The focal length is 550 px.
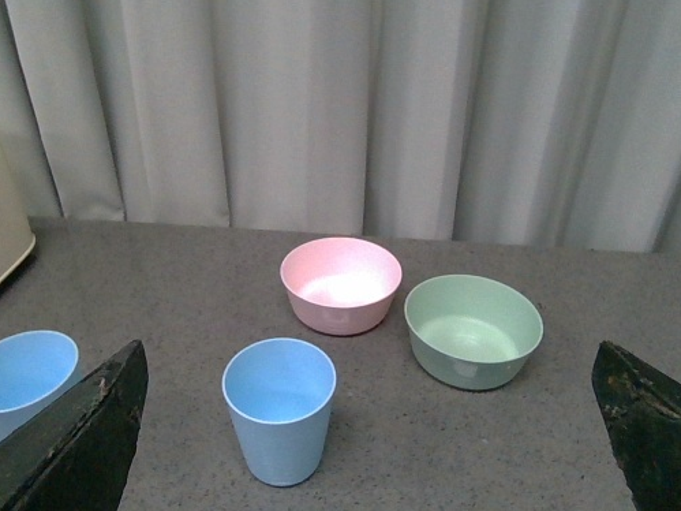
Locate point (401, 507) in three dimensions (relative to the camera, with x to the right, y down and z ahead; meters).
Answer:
(0.042, 0.173, 0.382)

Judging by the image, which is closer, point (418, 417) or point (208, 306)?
point (418, 417)

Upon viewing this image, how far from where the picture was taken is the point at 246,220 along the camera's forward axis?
0.717m

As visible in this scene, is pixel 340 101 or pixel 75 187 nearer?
pixel 340 101

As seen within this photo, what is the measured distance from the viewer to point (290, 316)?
0.553m

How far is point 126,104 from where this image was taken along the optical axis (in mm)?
626

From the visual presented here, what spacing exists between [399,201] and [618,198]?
26.6 cm

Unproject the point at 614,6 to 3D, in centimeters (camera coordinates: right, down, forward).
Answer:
(29.0, -26.4, 57.5)

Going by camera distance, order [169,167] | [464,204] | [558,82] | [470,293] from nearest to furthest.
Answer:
1. [470,293]
2. [558,82]
3. [169,167]
4. [464,204]

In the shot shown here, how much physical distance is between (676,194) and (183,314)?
591mm

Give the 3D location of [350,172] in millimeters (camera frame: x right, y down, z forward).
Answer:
(11, -100, 653)

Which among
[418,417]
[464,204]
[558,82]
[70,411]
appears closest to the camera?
[70,411]

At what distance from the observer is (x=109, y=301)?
0.567 metres

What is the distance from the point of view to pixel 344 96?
0.593 meters

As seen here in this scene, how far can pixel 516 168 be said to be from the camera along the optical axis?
2.167 feet

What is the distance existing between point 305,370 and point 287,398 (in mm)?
32

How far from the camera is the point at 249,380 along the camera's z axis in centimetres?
39.4

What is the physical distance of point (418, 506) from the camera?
38.2 centimetres

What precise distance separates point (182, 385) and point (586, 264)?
18.76 inches

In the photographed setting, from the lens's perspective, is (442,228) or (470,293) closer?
(470,293)

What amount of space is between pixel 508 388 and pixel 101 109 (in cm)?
54.2

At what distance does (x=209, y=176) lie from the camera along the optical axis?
66.7cm

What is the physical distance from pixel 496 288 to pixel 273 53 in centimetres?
33.6
